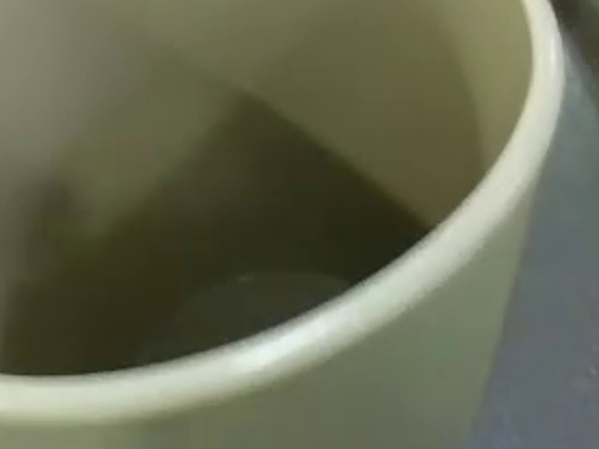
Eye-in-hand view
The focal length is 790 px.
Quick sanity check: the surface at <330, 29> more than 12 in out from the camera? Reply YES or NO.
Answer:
NO
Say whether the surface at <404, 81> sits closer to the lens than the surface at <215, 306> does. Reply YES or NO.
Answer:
YES
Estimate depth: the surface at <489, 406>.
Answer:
8.8 in
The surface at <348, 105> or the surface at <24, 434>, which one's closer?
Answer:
the surface at <24, 434>
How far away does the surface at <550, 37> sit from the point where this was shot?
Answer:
3.1 in
